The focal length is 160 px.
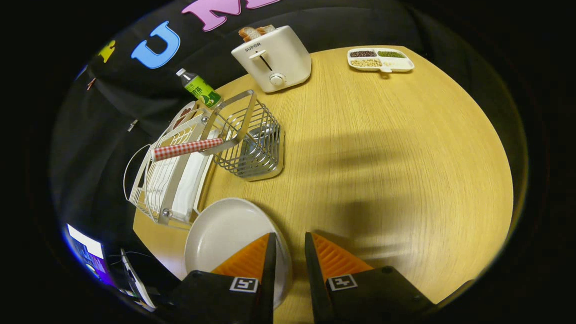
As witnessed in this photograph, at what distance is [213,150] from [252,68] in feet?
0.804

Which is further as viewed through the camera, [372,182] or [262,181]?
[262,181]

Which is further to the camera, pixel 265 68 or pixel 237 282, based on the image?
pixel 265 68

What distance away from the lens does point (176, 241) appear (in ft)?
0.840

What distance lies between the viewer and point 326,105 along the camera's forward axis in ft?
0.872

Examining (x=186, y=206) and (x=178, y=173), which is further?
(x=186, y=206)

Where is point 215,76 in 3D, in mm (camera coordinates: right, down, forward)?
(-337, -464, 611)

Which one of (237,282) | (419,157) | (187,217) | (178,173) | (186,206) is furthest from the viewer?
(186,206)

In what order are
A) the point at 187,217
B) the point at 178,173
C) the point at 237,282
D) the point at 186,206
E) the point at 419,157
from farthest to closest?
the point at 186,206
the point at 187,217
the point at 178,173
the point at 419,157
the point at 237,282

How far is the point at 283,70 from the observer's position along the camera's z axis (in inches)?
11.53

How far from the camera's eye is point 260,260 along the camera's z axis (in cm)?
9.2

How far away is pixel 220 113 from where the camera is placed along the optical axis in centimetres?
44.9

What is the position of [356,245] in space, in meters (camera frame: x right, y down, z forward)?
(0.071, 0.098, 0.138)

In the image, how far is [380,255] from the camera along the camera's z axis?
12.0 cm

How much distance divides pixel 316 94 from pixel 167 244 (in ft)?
1.694

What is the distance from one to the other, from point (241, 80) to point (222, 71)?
0.589ft

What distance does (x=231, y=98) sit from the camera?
209mm

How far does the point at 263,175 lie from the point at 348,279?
0.186 m

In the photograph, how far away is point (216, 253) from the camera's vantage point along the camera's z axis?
19.2 centimetres

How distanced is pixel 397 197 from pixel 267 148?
175 millimetres

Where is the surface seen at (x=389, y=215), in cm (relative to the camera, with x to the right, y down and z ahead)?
(10.6, 6.3, 13.9)

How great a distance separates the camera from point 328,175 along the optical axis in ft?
0.643

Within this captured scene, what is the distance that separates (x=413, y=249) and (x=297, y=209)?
15.0 cm
